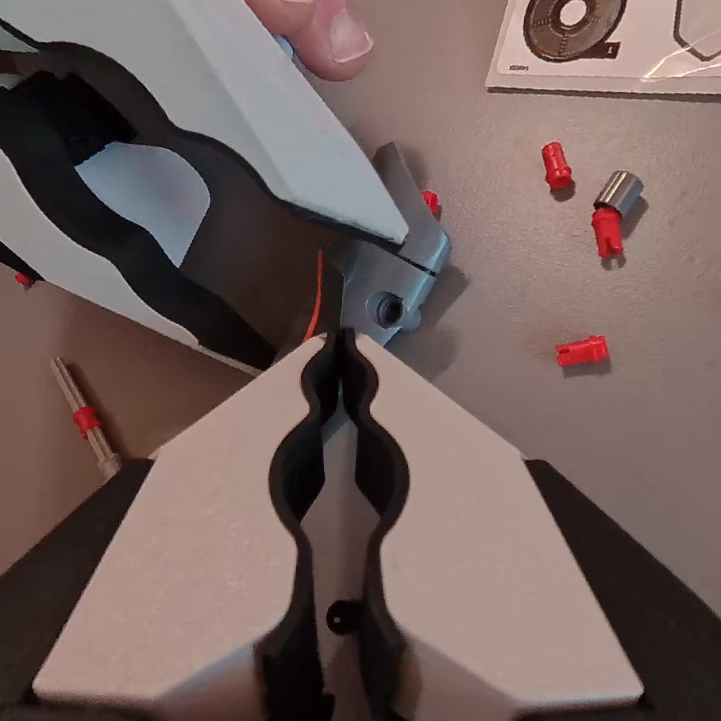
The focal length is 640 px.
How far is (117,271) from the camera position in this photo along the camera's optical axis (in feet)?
0.495

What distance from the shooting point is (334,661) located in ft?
0.469

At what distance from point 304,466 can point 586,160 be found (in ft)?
0.335

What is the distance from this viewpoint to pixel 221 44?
0.119m

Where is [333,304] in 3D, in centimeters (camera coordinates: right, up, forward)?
(-0.7, 1.3, 15.5)

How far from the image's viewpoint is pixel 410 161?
0.176 m

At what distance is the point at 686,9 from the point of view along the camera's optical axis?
150mm

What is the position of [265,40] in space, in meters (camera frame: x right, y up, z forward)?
(-0.018, 0.060, 0.124)

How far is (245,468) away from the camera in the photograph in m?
0.091

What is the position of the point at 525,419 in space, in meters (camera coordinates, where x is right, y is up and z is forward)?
(0.036, -0.014, 0.141)

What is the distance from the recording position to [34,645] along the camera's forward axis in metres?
0.065

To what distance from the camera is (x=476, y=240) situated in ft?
0.526

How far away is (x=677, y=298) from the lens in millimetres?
135
